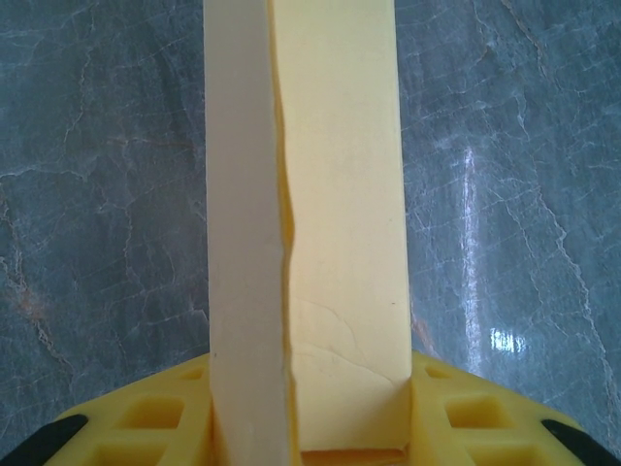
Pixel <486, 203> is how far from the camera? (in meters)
Approximately 0.188 m.

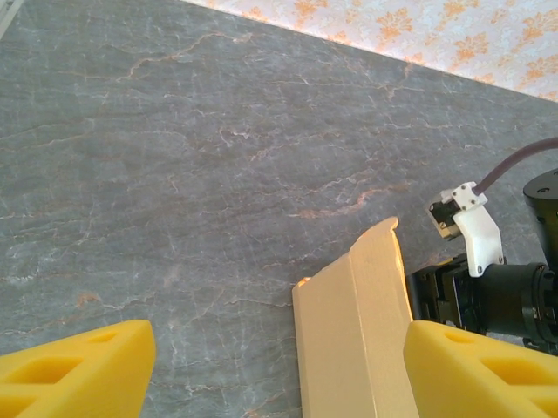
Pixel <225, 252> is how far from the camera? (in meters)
Approximately 0.358 m.

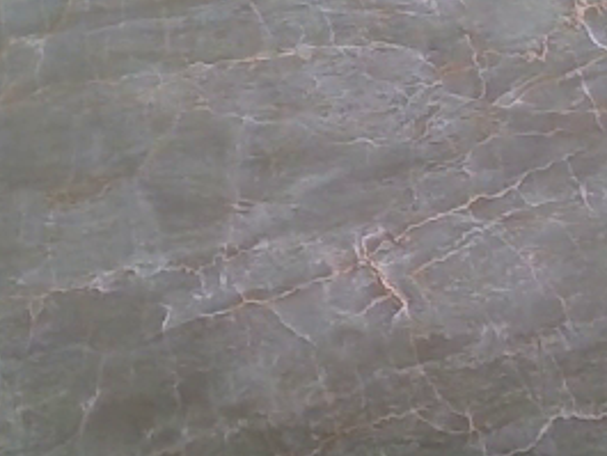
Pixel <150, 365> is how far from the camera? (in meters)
Approximately 0.187 m.

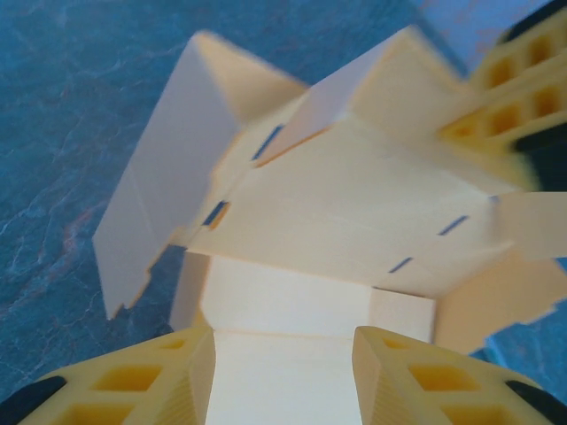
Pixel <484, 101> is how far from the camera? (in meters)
Approximately 0.124 m.

